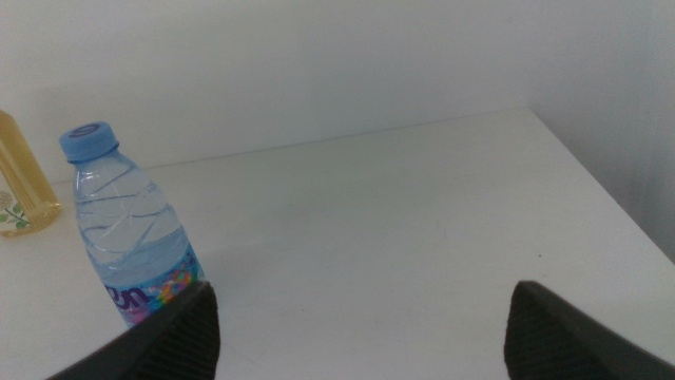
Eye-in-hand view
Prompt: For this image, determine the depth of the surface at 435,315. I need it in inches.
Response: ~13.6 inches

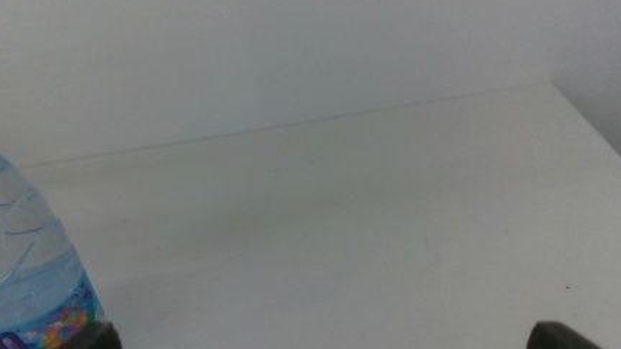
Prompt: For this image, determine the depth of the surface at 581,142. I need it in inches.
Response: ~21.1 inches

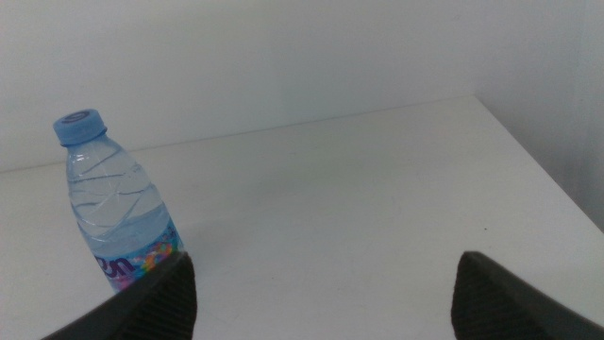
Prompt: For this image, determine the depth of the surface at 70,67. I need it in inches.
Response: ~23.9 inches

